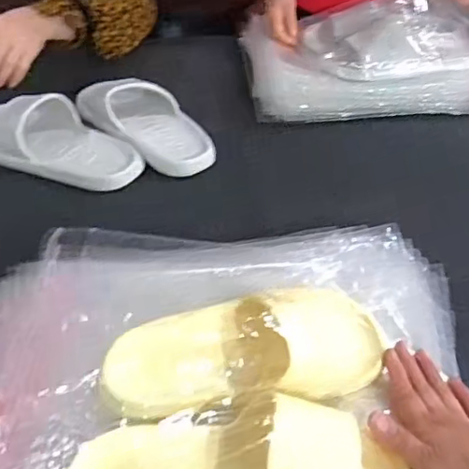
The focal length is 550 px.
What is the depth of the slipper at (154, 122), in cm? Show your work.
Edge pixels: (92, 84), (209, 168)
Actual size across the line of sight ≈ 21.1 cm
Apparent size = √((209 − 92)² + (168 − 84)²) = 144 px
Depth = focal length × actual size / apparent size = 550 × 21.1 / 144 = 80.6 cm
